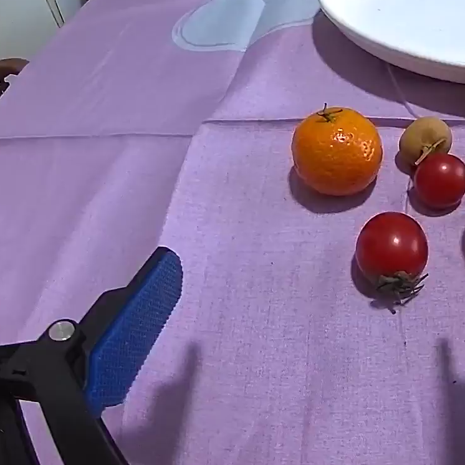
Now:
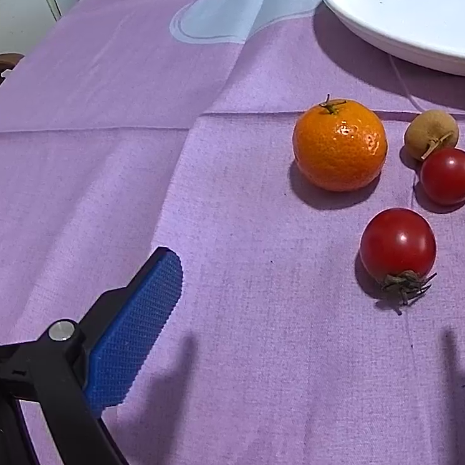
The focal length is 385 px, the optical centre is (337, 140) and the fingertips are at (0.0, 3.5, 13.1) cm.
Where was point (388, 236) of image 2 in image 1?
[381, 239]
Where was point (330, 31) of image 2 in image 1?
[328, 39]
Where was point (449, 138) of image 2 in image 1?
[442, 144]
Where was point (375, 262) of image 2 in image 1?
[369, 263]
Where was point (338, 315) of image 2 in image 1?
[335, 314]
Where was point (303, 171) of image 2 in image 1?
[302, 176]
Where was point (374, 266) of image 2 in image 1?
[368, 267]
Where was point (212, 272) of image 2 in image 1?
[215, 274]
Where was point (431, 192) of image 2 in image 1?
[424, 196]
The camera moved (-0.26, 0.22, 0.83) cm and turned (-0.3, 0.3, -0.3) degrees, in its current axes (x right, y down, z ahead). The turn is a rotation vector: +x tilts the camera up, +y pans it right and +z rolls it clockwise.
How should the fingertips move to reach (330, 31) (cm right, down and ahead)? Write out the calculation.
In image 1: (328, 39)
Lens distortion: small
Corrected for the turn = (328, 39) rotated by (0.3, -0.3, 0.3) degrees = (327, 37)
Shift in y = 37 − 31 = 6 px, too small to triangulate
Depth ≈ 31.0 cm
Right of the camera ≈ -0.6 cm
Down from the camera ≈ -9.1 cm
From the fingertips = (right, down, depth) − fingertips = (-0.6, -9.1, 31.0) − (0.0, 3.5, 13.1) = (-0.6, -12.6, 17.9) cm
Between the fingers? no
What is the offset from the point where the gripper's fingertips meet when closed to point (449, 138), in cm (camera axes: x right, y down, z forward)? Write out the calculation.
In image 1: (442, 144)
Lens distortion: small
Corrected for the turn = (442, 144) rotated by (0.3, -0.3, 0.3) degrees = (440, 143)
Shift in x = 440 − 449 = -9 px, too small to triangulate
Depth ≈ 18.9 cm
Right of the camera ≈ 5.7 cm
Down from the camera ≈ -0.1 cm
From the fingertips = (right, down, depth) − fingertips = (5.7, -0.1, 18.9) − (0.0, 3.5, 13.1) = (5.7, -3.6, 5.8) cm
Between the fingers? no
